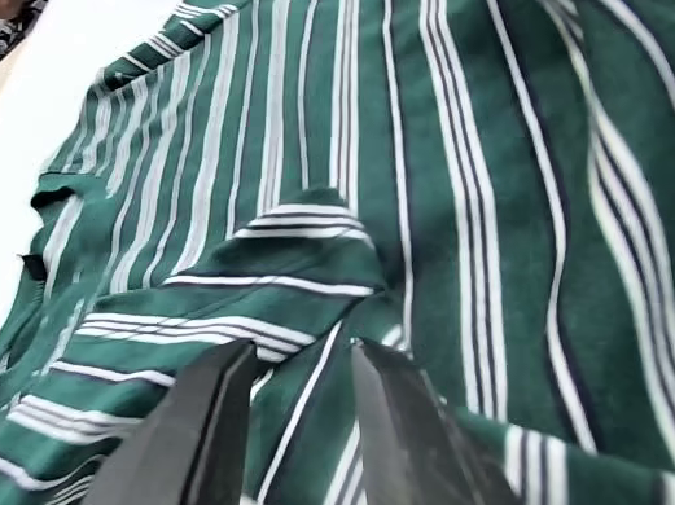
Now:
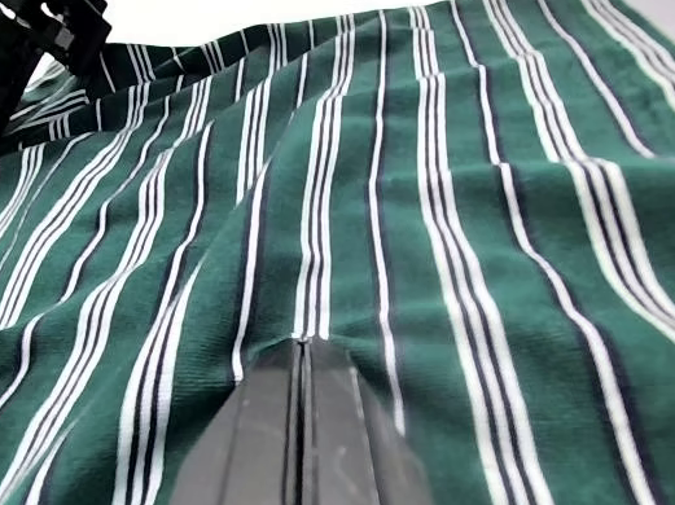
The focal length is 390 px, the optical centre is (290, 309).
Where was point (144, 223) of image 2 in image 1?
[455, 132]
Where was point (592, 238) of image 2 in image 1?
out of view
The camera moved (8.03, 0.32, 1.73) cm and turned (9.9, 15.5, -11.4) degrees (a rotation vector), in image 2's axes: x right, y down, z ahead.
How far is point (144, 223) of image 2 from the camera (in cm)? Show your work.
In image 1: (455, 132)
Lens distortion: small
With the camera's turn undone = (455, 132) rotated by (-9.9, -15.5, 11.4) degrees = (357, 239)
Disparity in x = 357 - 144 = 213 px
Pixels from centre = 357 - 290 = 67 px
Depth = (focal length × move right - pixels from centre × move ahead) / disparity = (390 × 8.03 - 67 × 1.73) / 213 = (3131.7 - 115.91) / 213 = 3015.79 / 213 = 14.2 cm
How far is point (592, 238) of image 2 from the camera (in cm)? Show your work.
In image 1: out of view, so can't triangulate
Estimated depth ≈ 9.5 cm
